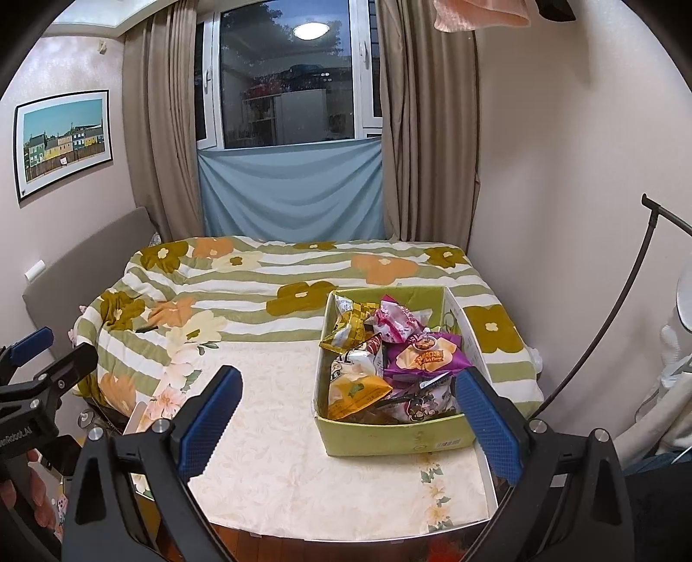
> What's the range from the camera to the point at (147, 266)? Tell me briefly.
Around 111.2 centimeters.
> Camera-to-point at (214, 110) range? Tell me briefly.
Roughly 124.2 centimeters from the viewpoint.
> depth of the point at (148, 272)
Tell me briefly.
It's 109.3 centimeters away.
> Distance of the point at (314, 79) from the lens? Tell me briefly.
I'd say 122.2 centimeters.
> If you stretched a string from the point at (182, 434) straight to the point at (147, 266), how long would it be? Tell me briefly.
roughly 146.5 centimeters
